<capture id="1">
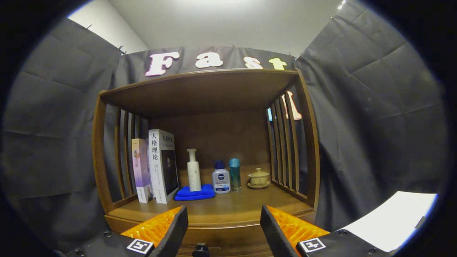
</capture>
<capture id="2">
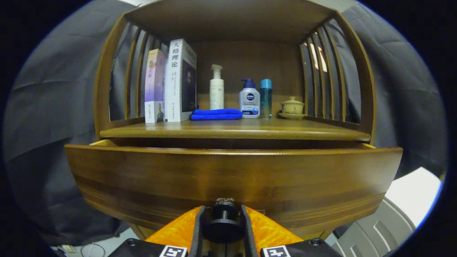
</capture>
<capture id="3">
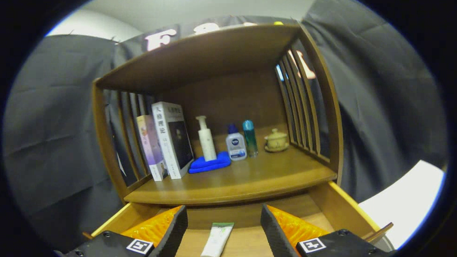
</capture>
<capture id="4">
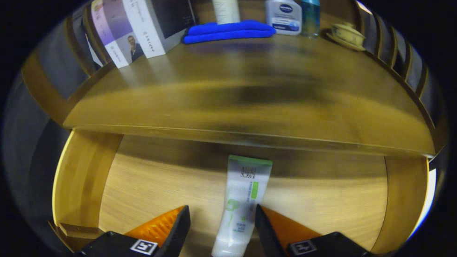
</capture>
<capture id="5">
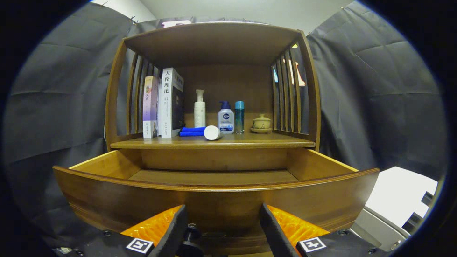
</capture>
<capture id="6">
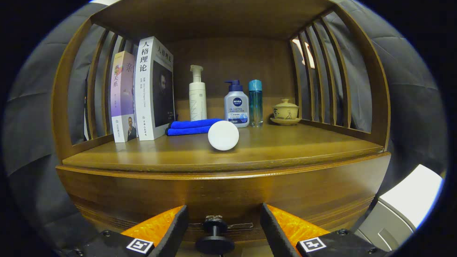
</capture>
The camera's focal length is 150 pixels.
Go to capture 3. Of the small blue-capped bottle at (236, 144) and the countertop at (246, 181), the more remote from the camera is the small blue-capped bottle.
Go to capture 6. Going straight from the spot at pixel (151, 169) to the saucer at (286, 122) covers 35.1 cm.
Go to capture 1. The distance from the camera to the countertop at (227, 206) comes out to 36.4 cm.
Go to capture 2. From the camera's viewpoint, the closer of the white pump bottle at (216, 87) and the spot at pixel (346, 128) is the spot at pixel (346, 128).
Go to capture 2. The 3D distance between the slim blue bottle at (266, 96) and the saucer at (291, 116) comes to 10.3 cm.
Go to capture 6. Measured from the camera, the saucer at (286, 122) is 39.1 cm away.
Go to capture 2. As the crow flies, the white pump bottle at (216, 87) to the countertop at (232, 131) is 28.0 cm.
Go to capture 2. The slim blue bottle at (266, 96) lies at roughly 45.2 cm from the camera.
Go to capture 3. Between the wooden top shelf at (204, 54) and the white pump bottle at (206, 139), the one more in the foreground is the wooden top shelf.
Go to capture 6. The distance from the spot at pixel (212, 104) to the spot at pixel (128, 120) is 26.3 cm.
